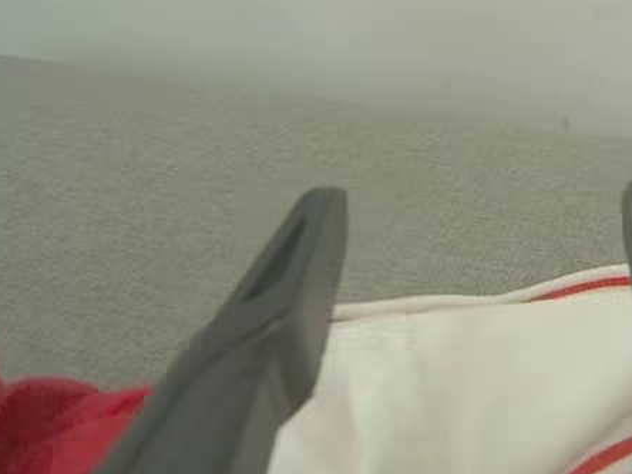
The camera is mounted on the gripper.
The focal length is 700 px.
Question: Check which of the point at column 120, row 16 and the point at column 234, row 386 is farther from the camera.
Answer: the point at column 120, row 16

Question: How far is the point at column 40, row 148 from where the picture was taken, in inches?
Answer: 16.3 inches

Question: Is the distance from the camera to the point at column 292, row 301 smaller than the distance from the camera to the point at column 449, row 207? Yes or no?
Answer: yes

Question: What margin of depth does the point at column 188, row 73 have over the point at column 466, row 74, in inches?
Answer: 6.1 inches

Question: Let me check the distance from the point at column 292, row 301 to the point at column 40, row 148. Answer in inches.
Answer: 14.0 inches

Question: Distance between the point at column 188, row 73 and the point at column 120, row 16 please
Answer in inches.
Answer: 2.9 inches

